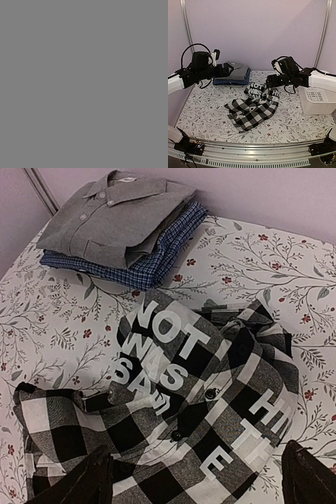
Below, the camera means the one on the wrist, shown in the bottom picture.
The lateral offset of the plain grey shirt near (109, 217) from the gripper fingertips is 5.3 inches to the left.
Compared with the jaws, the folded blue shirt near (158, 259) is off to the left.
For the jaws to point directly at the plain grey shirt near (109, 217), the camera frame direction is up.
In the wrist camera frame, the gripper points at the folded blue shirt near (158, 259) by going up.
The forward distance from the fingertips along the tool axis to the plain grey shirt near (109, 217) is 12.6 inches.
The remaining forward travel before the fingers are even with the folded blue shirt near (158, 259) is 11.0 inches.
